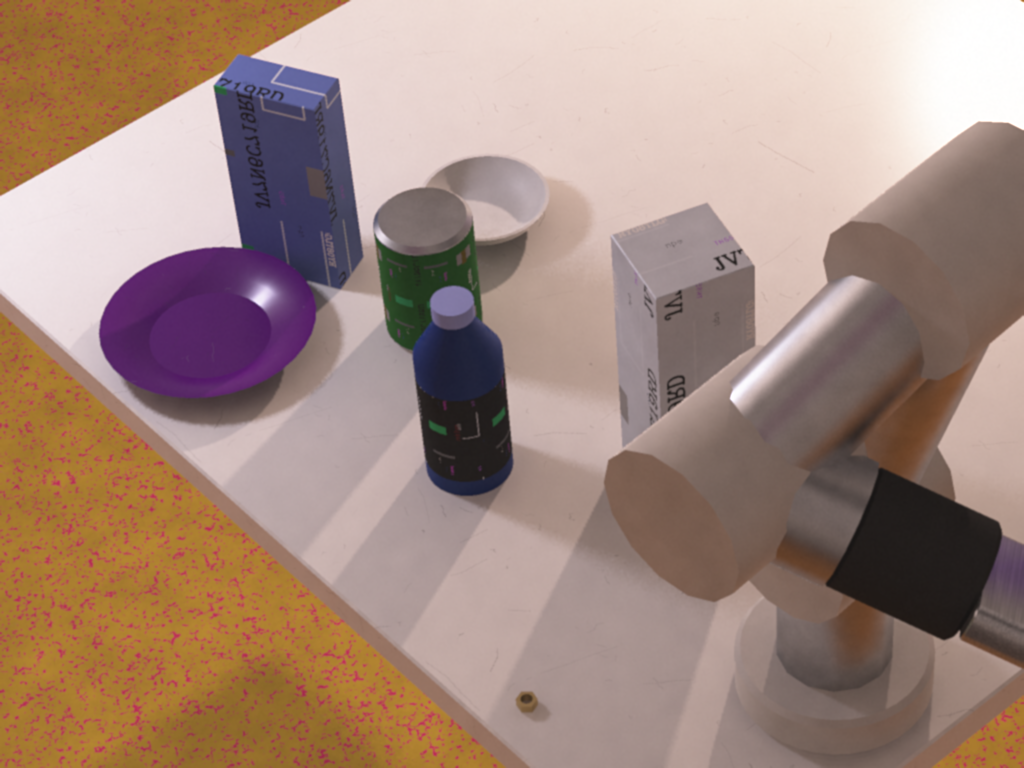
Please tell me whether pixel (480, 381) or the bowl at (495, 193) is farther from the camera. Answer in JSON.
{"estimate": "bowl at (495, 193)"}
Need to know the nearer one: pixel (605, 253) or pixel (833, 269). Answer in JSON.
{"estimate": "pixel (833, 269)"}
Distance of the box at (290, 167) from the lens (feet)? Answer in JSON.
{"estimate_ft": 7.1}
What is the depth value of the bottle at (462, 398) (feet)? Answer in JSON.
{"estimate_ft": 6.6}
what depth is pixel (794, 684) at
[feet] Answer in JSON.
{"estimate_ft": 6.2}
